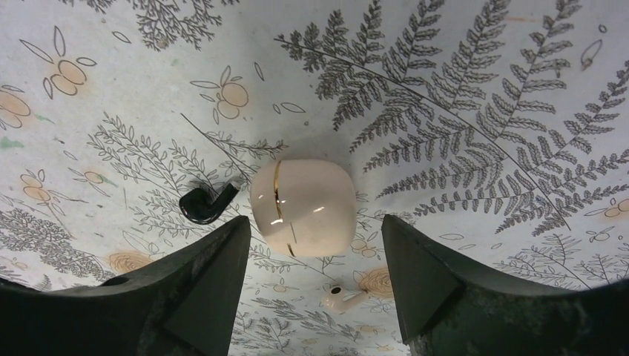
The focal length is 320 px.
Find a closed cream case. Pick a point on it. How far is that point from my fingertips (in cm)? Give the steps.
Where the fingertips would meet: pixel (315, 221), depth ≈ 14.9 cm
Closed cream case: pixel (300, 206), depth ≈ 12.4 cm
Ahead = object depth - fingertip depth = 12.4 - 14.9 = -2.5 cm
Right of the fingertips ≈ -0.6 cm
Down from the fingertips ≈ -0.9 cm
Total distance = √(ahead² + right² + down²) = √((-2.5)² + (-0.6)² + (-0.9)²) = 2.7 cm
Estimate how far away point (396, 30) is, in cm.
9.9
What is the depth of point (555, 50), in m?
0.100
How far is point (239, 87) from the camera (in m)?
0.117
